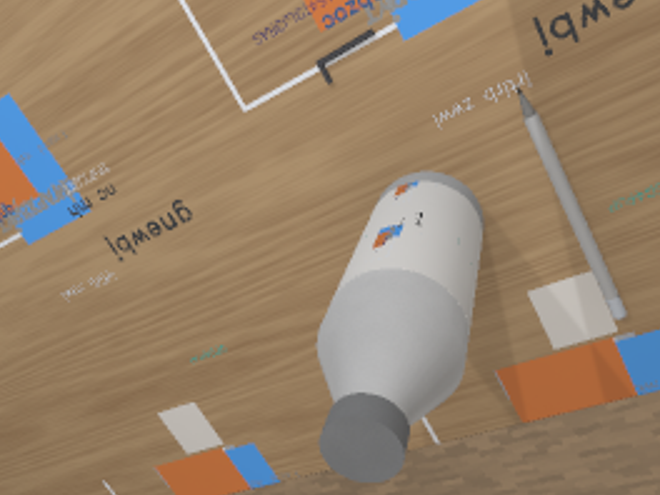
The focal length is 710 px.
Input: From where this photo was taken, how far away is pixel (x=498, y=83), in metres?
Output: approx. 0.362 m
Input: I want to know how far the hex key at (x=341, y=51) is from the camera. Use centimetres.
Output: approx. 37.0 cm
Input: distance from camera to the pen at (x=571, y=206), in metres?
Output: approx. 0.373 m
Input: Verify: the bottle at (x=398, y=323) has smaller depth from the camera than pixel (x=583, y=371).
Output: yes
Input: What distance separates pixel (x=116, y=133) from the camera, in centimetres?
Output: approx. 42.5 cm
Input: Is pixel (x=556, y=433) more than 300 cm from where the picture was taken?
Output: no
